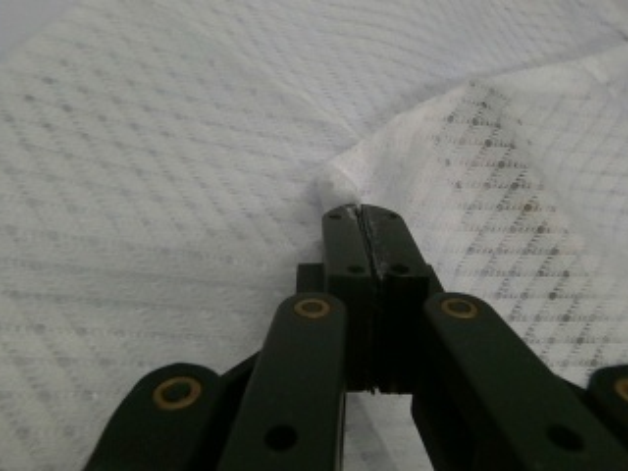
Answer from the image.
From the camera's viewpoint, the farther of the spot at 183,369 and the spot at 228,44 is the spot at 228,44.
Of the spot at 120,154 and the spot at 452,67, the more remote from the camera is the spot at 452,67.
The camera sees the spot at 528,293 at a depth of 14.0 cm.
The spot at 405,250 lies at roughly 9.0 cm from the camera.
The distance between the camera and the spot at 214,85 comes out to 13.3 cm.
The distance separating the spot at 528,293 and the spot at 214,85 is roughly 12.2 cm.
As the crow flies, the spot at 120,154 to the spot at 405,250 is 8.2 cm.
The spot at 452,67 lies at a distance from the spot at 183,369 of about 14.8 cm.
